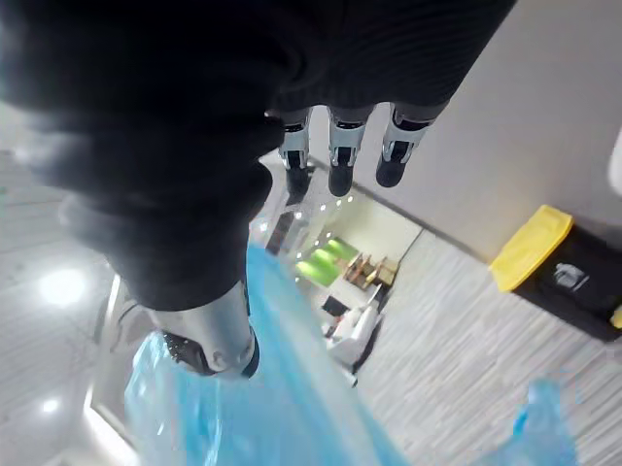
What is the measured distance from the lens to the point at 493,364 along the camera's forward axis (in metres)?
1.623

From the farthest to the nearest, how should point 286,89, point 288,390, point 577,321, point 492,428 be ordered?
point 492,428 > point 577,321 > point 288,390 > point 286,89

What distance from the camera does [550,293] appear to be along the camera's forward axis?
107.2cm

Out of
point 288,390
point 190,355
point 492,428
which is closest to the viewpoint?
point 190,355

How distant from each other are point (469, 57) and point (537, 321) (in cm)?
189.9

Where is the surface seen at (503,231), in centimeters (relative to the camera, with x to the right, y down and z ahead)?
(92.5, -5.2, 135.3)

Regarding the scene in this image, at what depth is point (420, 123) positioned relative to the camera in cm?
10.3

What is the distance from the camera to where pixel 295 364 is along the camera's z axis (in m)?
0.154

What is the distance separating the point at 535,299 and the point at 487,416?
70.0 cm

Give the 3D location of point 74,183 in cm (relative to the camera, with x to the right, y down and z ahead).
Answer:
(-3.3, -0.9, 4.3)

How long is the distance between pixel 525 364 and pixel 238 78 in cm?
182.7

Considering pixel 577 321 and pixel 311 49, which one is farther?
pixel 577 321

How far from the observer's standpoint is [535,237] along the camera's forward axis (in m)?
1.133

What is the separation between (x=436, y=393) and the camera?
2.007 m

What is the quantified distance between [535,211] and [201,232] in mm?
1622

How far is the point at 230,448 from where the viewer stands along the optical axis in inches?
5.27

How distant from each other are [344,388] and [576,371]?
1.452m

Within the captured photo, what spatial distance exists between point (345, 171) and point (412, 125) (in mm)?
68

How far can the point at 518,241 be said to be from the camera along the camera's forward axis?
1260 mm

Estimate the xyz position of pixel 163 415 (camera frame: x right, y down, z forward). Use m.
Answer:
(-0.069, 0.086, 0.146)

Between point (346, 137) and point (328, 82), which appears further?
point (346, 137)

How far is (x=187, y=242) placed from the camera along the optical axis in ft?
0.180

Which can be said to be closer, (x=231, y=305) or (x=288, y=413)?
(x=231, y=305)
